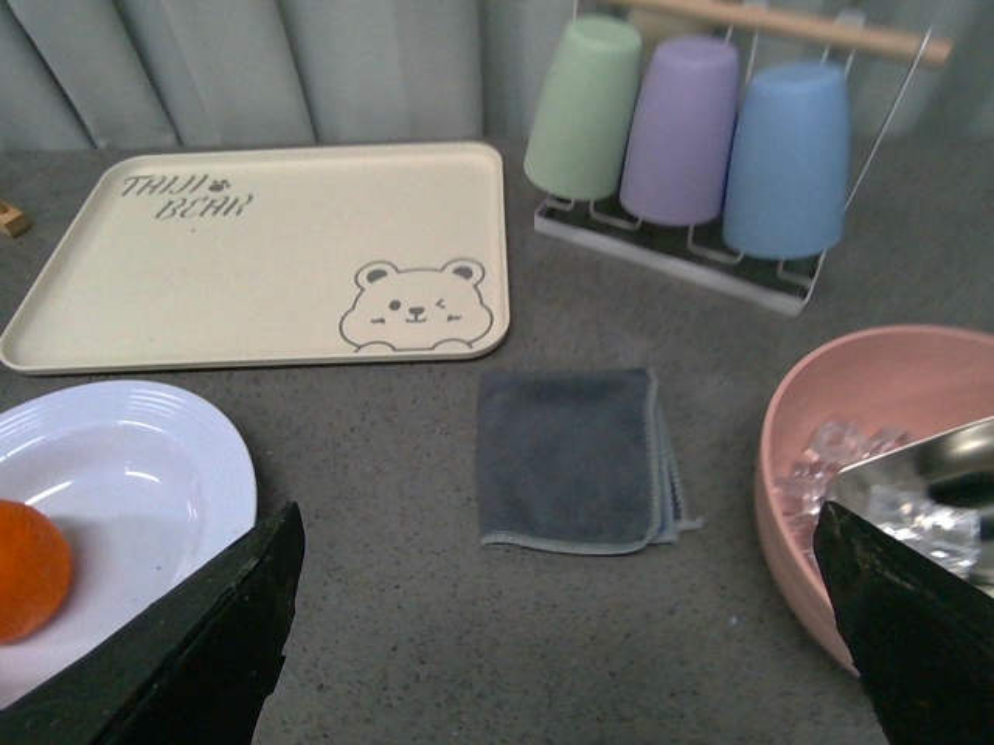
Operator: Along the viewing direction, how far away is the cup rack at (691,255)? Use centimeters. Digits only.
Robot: 49.7
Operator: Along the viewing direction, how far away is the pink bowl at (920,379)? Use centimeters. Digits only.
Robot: 34.1
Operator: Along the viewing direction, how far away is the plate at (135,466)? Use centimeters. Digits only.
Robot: 39.1
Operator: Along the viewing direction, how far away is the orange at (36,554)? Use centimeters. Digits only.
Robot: 31.9
